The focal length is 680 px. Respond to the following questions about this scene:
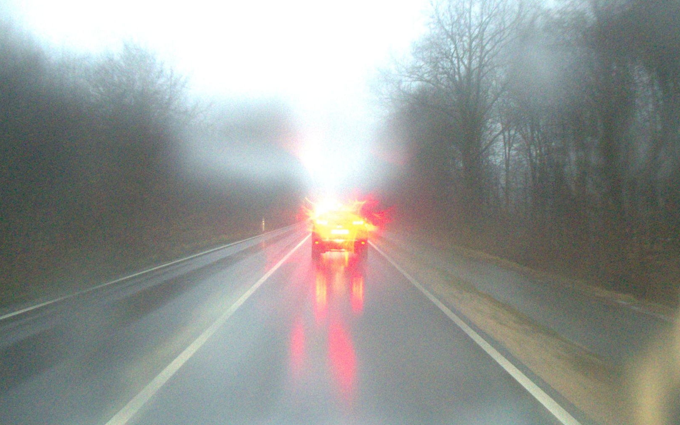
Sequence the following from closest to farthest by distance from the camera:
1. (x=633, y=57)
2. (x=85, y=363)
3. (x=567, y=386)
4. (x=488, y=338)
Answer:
(x=567, y=386), (x=85, y=363), (x=488, y=338), (x=633, y=57)

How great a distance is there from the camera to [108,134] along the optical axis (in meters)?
36.9

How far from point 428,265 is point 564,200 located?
7.66 metres

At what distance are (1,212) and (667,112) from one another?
22335 millimetres

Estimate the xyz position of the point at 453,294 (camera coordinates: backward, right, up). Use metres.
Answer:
(-12.71, 2.13, -1.46)

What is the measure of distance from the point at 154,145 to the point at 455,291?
120ft

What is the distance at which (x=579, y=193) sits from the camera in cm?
2412

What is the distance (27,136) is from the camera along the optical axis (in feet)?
80.6

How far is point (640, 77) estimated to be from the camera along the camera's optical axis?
19329 millimetres

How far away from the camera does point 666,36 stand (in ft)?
51.2

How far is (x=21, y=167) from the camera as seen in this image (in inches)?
987

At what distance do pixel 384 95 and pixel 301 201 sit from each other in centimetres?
2272

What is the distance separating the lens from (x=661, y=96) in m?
18.8

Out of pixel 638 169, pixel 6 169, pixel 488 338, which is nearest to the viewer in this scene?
pixel 488 338

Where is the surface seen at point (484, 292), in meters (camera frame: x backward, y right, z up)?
(-13.49, 2.88, -1.51)

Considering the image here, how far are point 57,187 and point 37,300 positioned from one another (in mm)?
16737

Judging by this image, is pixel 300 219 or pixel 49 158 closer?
pixel 300 219

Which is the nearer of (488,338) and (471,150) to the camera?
(488,338)

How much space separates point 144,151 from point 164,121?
5.30 m

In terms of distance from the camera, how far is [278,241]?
1984 centimetres

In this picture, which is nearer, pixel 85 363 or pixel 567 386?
pixel 567 386

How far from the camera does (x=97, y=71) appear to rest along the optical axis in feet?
119

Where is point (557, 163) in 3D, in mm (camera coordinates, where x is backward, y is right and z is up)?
(-29317, 9444, 2026)
